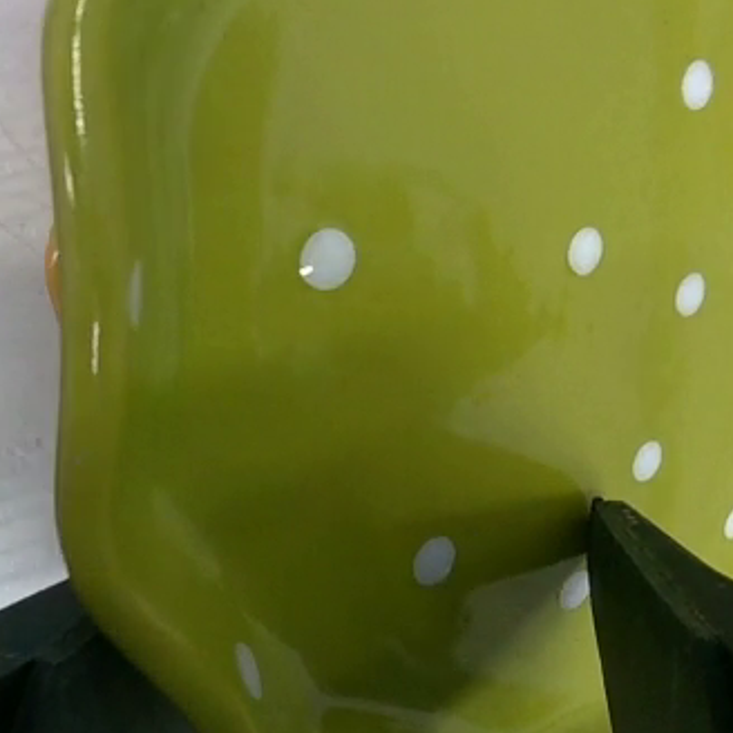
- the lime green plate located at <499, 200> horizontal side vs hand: right
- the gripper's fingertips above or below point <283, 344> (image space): below
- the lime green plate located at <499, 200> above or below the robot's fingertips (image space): above
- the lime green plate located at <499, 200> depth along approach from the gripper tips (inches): 1
